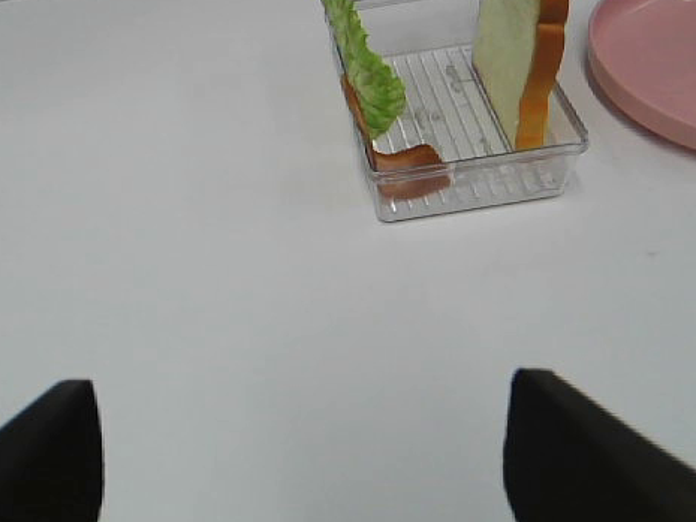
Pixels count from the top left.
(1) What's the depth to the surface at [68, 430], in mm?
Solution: 102
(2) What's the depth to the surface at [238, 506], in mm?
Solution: 366
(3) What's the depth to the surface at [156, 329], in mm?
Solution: 432
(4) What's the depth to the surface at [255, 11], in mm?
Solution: 637
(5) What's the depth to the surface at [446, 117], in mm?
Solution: 541
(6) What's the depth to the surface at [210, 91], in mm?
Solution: 570
